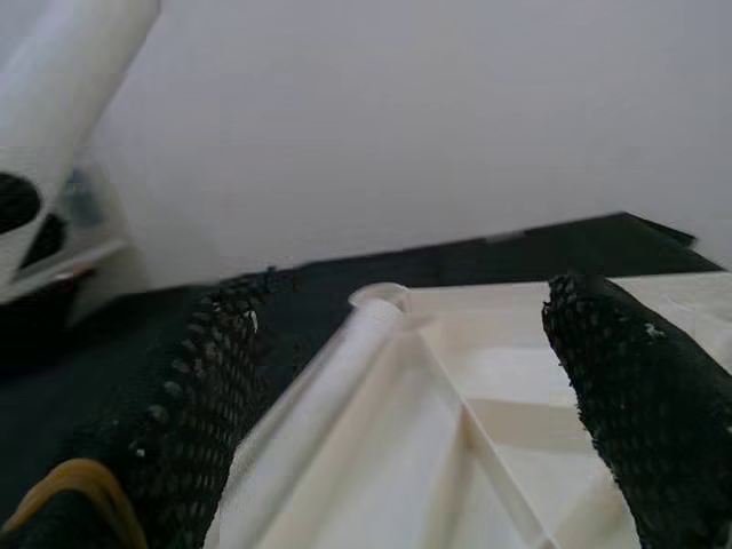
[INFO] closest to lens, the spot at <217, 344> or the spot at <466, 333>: The spot at <217, 344>.
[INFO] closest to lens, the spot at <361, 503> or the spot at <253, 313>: The spot at <253, 313>.
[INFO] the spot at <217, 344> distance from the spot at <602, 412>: 6.6 centimeters.
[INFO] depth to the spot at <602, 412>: 7.8 centimeters.
